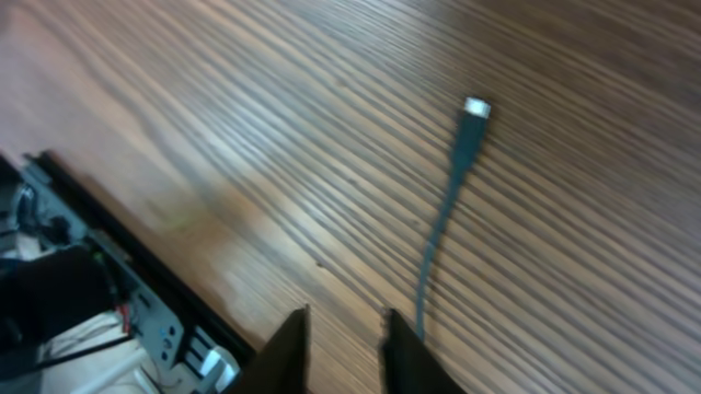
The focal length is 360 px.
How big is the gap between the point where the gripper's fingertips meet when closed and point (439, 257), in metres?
0.104

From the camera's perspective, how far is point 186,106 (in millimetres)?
243

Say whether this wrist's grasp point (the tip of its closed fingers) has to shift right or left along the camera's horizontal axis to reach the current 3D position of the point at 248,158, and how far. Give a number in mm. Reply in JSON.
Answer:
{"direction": "left", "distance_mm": 64}

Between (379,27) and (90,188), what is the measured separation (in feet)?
1.025

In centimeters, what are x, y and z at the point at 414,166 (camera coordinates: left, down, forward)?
(-3.4, -1.5, 18.0)

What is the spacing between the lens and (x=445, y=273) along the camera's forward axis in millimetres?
187

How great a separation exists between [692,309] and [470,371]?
4.05 inches

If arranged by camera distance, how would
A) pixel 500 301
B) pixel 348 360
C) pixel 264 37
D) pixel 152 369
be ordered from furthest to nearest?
pixel 152 369 → pixel 348 360 → pixel 264 37 → pixel 500 301

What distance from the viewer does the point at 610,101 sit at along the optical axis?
0.449 feet

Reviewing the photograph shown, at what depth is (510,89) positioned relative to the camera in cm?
15.1

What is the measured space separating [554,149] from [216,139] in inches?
7.80

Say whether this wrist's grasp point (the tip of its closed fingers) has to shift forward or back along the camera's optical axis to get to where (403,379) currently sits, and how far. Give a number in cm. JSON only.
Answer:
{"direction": "back", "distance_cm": 3.0}

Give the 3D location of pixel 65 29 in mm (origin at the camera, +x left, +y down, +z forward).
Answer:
(229, -136, 285)

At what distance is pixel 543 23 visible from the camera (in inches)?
5.51

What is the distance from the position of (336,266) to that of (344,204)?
42mm

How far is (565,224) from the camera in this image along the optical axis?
155 millimetres

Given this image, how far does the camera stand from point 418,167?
0.588 ft

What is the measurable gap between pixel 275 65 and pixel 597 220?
178 mm

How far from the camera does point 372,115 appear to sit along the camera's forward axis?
0.183 m

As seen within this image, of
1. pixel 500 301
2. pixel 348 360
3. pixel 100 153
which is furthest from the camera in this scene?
pixel 100 153

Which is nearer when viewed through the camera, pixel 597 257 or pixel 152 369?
pixel 597 257

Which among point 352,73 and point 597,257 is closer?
point 597,257

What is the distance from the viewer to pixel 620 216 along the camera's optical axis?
0.145 meters

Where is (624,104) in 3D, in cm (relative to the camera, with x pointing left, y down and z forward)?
(-10.7, -3.5, 13.5)

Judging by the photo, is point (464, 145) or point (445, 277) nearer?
point (464, 145)

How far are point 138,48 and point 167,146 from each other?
0.071 metres

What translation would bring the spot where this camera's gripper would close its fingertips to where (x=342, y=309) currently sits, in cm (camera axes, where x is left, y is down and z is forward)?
(0.3, 3.7, 13.2)
